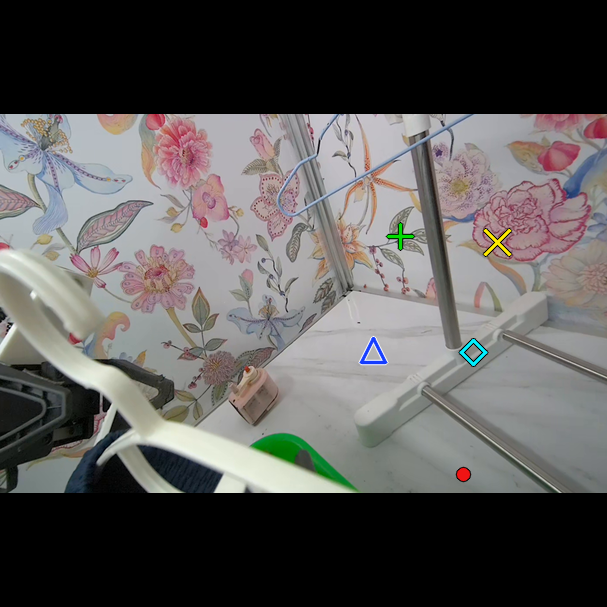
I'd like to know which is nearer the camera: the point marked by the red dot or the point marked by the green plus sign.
The point marked by the red dot
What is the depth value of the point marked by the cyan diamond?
49 centimeters
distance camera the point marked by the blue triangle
63 centimeters
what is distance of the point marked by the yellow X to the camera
56 centimeters
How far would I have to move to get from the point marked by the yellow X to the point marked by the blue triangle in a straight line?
29 centimeters
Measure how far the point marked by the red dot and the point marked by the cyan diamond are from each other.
18 centimeters
